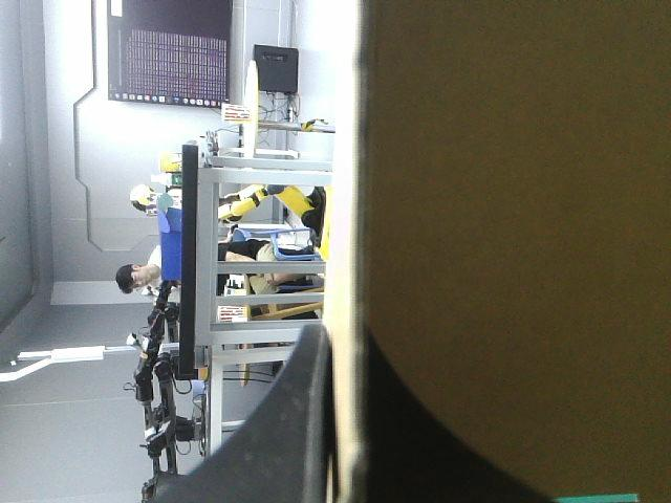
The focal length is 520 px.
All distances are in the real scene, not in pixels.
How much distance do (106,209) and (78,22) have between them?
1.606m

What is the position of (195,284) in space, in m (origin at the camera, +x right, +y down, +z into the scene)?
(-0.413, 0.179, 1.579)

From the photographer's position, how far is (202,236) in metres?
1.555

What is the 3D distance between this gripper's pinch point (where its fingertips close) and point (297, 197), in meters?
3.004

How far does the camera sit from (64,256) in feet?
15.716

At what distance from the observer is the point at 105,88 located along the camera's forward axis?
4558 millimetres

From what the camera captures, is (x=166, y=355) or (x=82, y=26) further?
(x=82, y=26)

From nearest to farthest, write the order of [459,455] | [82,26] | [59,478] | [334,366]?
[459,455] → [334,366] → [59,478] → [82,26]

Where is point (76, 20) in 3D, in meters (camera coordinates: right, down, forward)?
(-2.147, -1.730, 4.407)

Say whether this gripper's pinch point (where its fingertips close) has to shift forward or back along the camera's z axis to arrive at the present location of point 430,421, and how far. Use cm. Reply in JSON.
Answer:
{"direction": "back", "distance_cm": 4.3}

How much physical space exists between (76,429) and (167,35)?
10.598 ft

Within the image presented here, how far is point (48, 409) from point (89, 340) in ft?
2.859

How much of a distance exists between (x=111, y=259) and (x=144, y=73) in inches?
68.17

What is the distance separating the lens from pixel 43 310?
15.393 ft

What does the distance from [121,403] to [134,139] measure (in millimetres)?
2302

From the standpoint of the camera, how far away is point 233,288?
136.92 inches

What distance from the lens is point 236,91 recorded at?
190.56 inches

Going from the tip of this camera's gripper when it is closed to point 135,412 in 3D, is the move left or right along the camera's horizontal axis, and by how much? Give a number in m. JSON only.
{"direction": "left", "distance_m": 1.347}

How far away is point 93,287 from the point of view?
4889 mm

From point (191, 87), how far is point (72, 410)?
2810 millimetres

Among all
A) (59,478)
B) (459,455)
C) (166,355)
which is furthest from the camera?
(59,478)

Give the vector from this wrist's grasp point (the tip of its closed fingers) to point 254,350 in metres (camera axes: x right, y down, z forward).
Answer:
(-0.262, 0.391, 1.633)

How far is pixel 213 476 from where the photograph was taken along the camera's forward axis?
0.064m

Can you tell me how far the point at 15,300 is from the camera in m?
4.454

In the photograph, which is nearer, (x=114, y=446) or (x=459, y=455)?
(x=459, y=455)

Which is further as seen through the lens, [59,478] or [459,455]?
[59,478]

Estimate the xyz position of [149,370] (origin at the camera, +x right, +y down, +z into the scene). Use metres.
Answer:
(-0.633, 0.505, 1.817)
